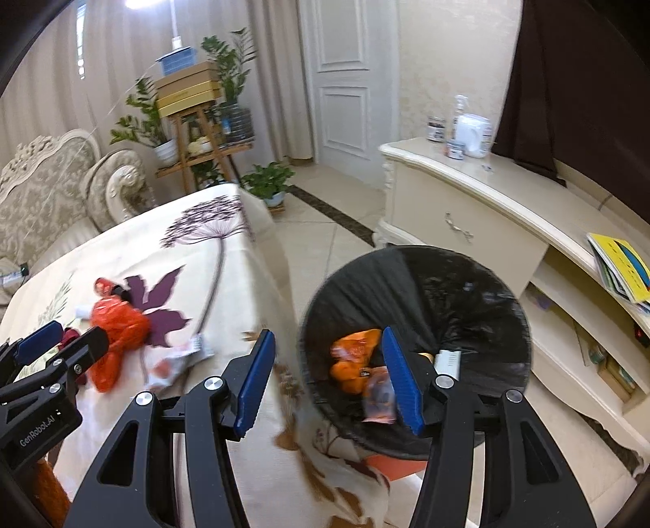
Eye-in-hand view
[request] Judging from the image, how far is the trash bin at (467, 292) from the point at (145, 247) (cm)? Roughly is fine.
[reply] 45 centimeters
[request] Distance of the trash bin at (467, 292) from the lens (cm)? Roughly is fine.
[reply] Roughly 31 centimeters.
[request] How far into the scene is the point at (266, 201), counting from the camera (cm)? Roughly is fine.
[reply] It's about 131 centimeters away.
